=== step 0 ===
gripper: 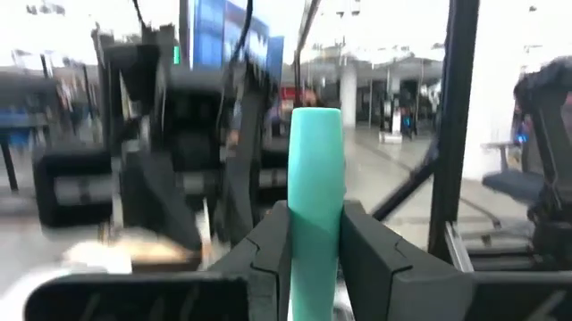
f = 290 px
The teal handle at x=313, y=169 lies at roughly 0.09 m from the camera.
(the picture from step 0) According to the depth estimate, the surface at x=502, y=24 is 3.61 m from the camera.
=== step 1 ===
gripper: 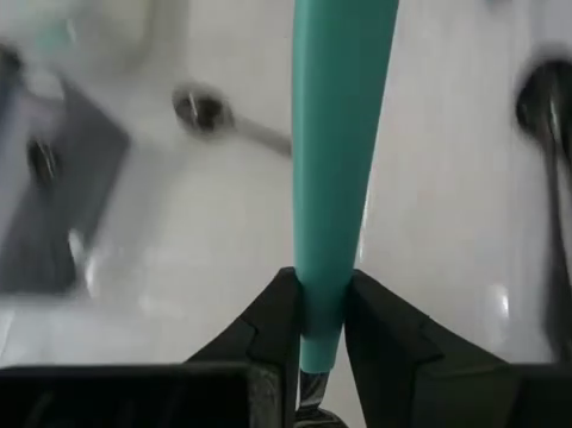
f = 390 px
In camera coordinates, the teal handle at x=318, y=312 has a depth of 0.10 m.
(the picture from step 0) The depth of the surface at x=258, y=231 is 0.08 m.
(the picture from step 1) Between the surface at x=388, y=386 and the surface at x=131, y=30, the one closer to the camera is the surface at x=388, y=386.
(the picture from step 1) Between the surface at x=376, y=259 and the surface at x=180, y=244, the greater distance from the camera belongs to the surface at x=180, y=244.
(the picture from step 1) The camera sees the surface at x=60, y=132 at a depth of 0.39 m.
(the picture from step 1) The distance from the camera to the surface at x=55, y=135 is 0.40 m.
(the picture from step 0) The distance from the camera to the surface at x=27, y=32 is 3.94 m.
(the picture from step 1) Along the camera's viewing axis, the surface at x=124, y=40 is 0.38 m out.
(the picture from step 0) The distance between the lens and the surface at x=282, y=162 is 0.26 m.
